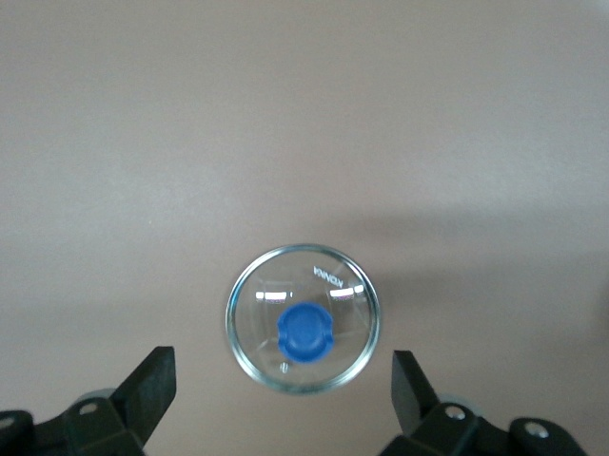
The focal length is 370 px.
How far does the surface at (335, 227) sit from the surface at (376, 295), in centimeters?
Just about 9.1 cm.
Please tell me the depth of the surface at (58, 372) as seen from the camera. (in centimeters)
Maybe 40.8 cm.
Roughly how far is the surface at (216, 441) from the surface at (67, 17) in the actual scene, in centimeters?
About 49.7 cm, straight-line.
